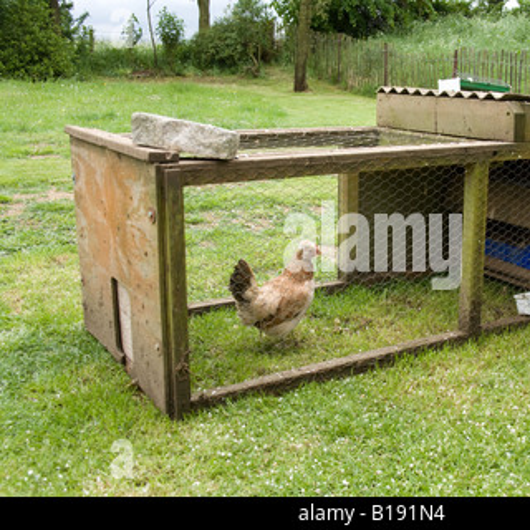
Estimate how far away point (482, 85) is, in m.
5.141
